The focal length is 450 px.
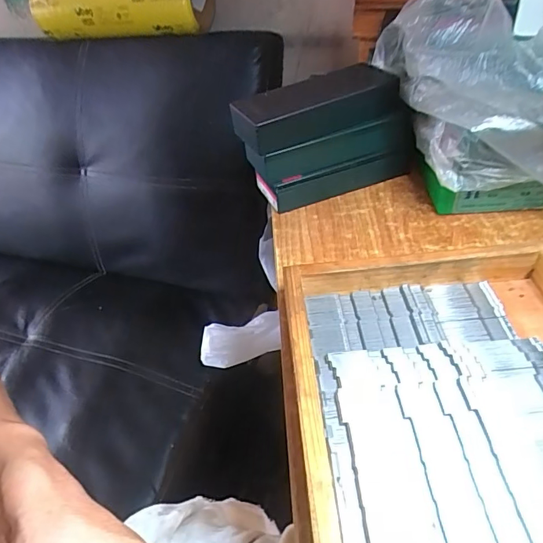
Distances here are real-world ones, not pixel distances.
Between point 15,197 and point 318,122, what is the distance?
828 mm

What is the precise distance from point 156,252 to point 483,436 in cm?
74.1

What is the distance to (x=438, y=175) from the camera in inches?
14.85

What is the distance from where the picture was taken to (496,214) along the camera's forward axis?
0.41m

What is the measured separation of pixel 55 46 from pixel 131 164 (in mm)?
301

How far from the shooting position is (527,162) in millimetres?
357

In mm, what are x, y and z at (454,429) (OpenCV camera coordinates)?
(105, 90, 255)

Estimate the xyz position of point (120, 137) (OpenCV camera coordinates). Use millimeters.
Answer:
(-283, -252, 837)

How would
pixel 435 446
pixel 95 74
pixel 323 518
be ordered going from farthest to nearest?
pixel 95 74, pixel 435 446, pixel 323 518

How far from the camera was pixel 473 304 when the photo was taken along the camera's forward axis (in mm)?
329

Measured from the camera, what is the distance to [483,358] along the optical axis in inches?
11.33

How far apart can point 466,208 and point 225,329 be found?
0.43 meters

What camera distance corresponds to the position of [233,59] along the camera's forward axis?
2.368 feet

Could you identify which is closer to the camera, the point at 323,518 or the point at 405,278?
the point at 323,518

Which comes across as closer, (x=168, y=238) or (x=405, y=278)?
(x=405, y=278)

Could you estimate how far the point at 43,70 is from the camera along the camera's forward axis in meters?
0.88

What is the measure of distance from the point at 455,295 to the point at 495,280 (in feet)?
0.12

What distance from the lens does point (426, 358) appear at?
11.45 inches

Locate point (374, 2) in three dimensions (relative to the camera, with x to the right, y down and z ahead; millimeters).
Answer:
(115, -299, 495)

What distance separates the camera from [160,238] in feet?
2.87

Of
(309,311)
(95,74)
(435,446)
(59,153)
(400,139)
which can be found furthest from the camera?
(59,153)

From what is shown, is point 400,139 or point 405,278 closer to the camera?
point 405,278

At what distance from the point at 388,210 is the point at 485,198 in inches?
3.33
